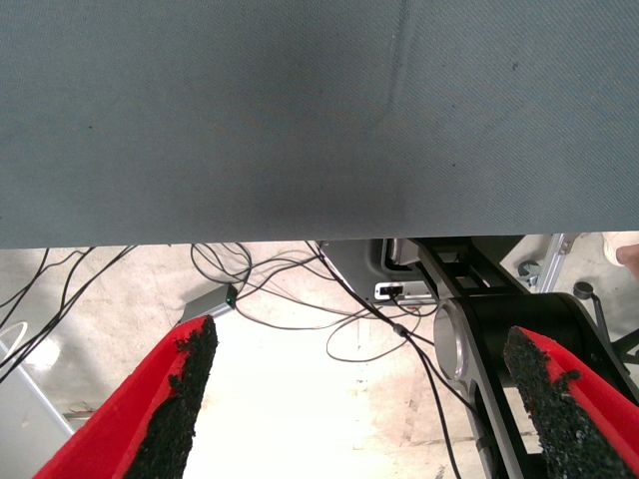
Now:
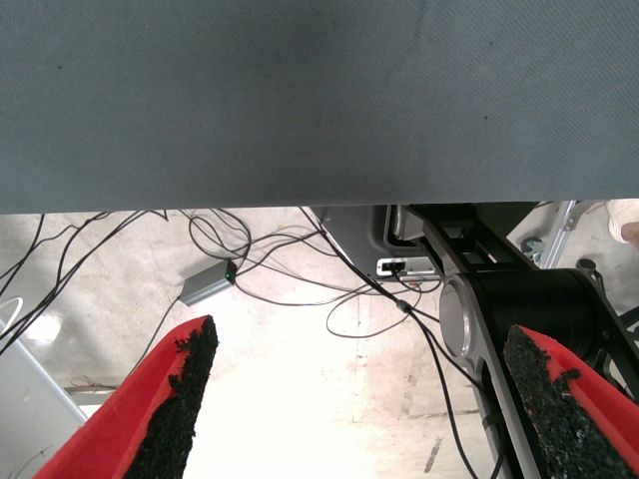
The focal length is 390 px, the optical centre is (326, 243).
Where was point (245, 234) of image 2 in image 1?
[245, 258]
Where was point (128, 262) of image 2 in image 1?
[130, 287]
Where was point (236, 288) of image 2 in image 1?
[236, 312]
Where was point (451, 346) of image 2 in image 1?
[446, 370]
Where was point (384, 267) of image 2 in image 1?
[382, 292]
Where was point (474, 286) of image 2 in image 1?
[466, 311]
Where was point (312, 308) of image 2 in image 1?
[311, 332]
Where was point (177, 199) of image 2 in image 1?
[185, 234]
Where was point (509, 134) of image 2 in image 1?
[475, 178]
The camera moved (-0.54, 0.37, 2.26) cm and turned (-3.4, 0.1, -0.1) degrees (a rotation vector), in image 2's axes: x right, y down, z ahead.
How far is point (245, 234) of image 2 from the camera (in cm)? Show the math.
Same point in image 1: (245, 258)
Lens distortion: small
Without the rotation = (245, 258) rotated by (3.4, -0.1, 0.1) degrees = (244, 235)
Parallax in x = 244 - 245 = -1 px, too small to triangulate
Depth by eye ≈ 131.1 cm
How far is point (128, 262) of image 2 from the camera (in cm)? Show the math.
Same point in image 1: (130, 287)
Lens distortion: small
Without the rotation = (130, 287) rotated by (3.4, -0.1, 0.1) degrees = (130, 263)
Parallax in x = 130 - 128 = 2 px, too small to triangulate
Depth by eye ≈ 137.1 cm
